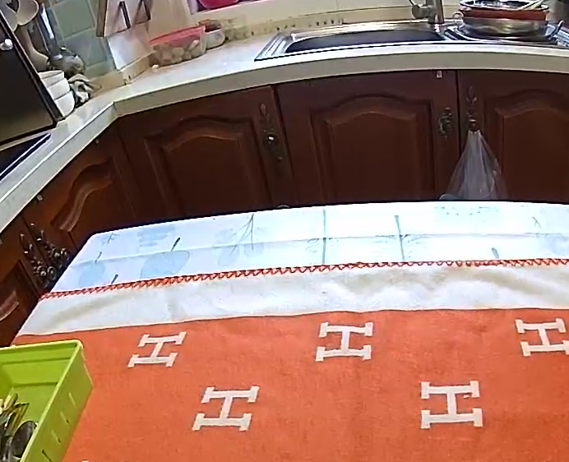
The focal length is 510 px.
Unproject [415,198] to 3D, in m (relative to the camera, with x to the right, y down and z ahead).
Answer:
(0.287, -0.081, 1.094)

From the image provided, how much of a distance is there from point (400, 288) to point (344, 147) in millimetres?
639

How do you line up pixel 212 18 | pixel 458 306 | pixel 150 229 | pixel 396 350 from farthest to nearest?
pixel 212 18 → pixel 150 229 → pixel 458 306 → pixel 396 350

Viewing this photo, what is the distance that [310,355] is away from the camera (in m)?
0.408

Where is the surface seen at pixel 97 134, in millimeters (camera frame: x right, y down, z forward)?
(-369, -213, 966)

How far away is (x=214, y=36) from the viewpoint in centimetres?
137.7

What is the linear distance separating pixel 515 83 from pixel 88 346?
91.6 cm

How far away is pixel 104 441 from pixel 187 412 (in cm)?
7.4

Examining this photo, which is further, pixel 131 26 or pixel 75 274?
pixel 131 26

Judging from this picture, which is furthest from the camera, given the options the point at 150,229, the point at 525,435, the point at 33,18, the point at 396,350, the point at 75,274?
the point at 33,18

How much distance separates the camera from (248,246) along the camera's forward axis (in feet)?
1.908

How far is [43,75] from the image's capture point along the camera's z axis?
3.221 feet

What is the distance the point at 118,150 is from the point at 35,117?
0.204 metres

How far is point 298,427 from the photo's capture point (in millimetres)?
345

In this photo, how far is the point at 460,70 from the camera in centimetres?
94.0

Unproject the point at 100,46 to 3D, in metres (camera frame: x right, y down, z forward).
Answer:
(-0.439, -0.489, 1.152)

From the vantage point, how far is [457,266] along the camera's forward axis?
0.478 m

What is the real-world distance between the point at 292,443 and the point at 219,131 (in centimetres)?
83.2

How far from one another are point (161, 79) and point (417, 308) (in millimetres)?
921

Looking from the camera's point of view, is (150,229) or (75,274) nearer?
(75,274)

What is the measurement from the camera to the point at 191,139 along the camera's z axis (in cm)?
108.3

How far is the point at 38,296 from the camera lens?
74.9cm

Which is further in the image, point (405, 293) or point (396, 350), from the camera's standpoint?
point (405, 293)
